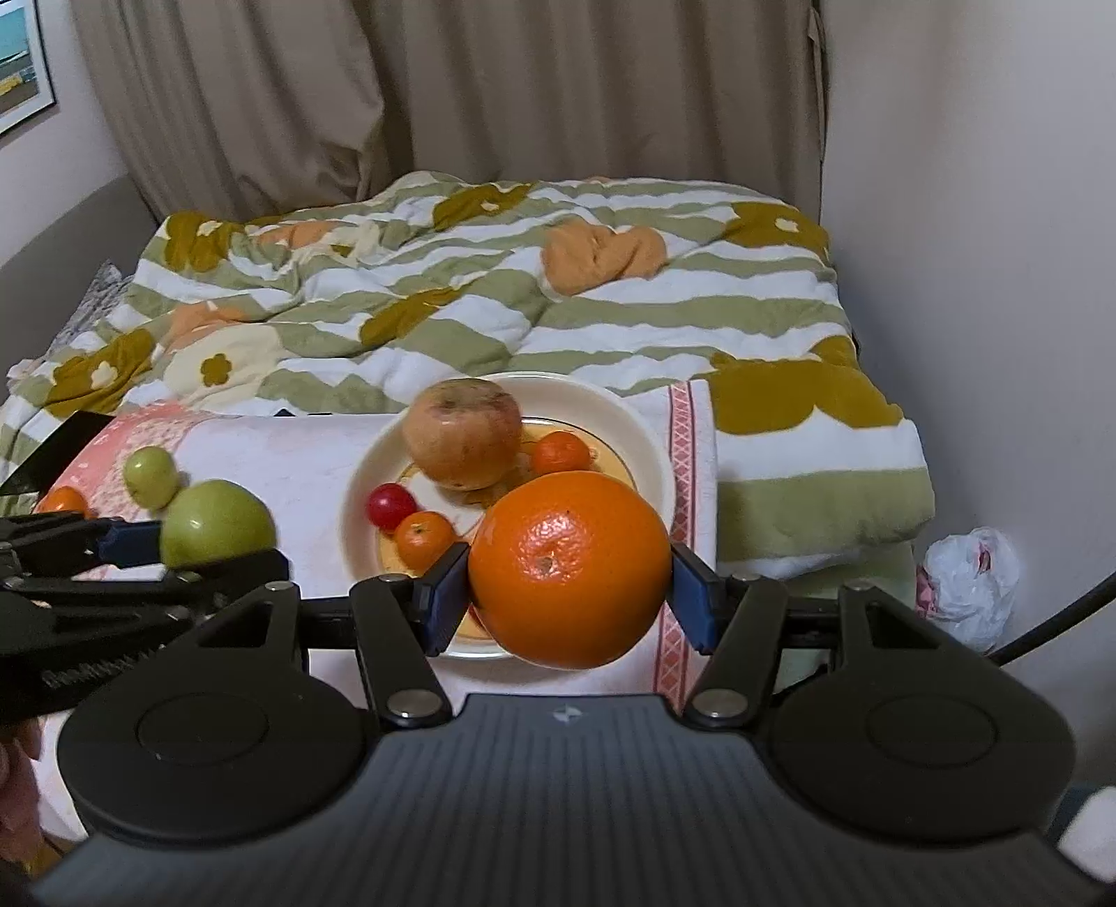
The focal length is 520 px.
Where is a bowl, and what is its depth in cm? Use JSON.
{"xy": [552, 401], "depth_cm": 36.0}
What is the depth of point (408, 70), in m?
1.081
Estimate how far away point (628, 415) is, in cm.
32.5
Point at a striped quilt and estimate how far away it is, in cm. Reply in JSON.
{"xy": [629, 288], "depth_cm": 83.2}
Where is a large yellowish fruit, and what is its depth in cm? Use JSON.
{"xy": [462, 430], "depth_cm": 29.0}
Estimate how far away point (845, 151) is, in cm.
89.5
